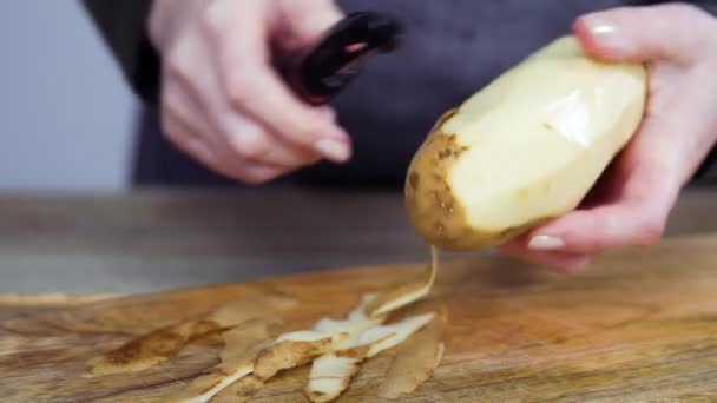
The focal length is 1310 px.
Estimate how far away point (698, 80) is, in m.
0.582
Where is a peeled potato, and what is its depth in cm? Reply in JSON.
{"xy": [524, 147], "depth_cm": 54.2}
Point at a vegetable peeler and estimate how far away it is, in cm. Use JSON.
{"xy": [340, 55], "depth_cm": 57.3}
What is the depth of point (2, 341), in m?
0.567
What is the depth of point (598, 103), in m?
0.562
